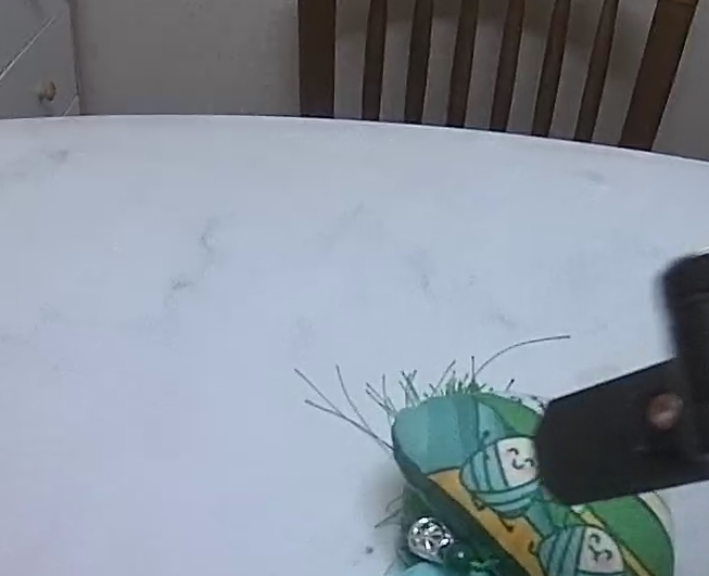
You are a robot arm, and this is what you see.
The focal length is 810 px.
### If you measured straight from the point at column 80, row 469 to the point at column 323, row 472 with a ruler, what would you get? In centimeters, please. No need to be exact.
7

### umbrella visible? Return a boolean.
False

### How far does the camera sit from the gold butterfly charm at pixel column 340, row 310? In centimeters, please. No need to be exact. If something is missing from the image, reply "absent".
absent

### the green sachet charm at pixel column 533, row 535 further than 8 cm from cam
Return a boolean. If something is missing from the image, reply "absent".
True

